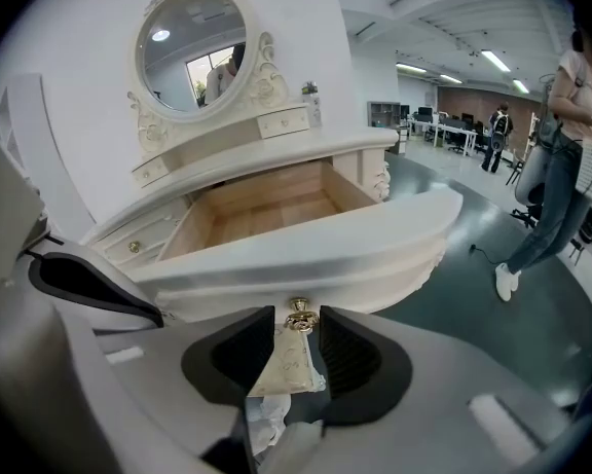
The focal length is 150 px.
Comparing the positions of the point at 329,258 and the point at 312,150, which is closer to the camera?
the point at 329,258

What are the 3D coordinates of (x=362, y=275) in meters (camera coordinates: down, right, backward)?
(0.031, 0.053, -0.117)

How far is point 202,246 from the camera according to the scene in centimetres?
29.8

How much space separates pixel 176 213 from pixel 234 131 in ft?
1.24

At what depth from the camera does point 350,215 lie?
12.6cm

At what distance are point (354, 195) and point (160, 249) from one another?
0.48 meters

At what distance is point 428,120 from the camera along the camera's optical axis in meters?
3.22

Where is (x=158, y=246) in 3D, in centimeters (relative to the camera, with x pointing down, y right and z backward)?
(2.7, -36.8, -34.1)

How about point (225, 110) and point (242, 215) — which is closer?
point (242, 215)

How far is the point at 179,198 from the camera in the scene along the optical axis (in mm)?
291

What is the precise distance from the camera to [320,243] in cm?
11.7

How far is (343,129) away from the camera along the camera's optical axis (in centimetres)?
36.3

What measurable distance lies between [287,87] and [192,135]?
1.286 ft

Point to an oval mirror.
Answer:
(190, 48)

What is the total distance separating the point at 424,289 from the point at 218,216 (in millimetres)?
1111

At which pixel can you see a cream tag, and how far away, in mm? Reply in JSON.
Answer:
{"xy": [282, 367], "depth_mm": 290}

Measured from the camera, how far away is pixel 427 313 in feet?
2.16

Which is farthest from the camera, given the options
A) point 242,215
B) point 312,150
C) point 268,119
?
point 268,119

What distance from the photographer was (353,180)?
0.759 feet
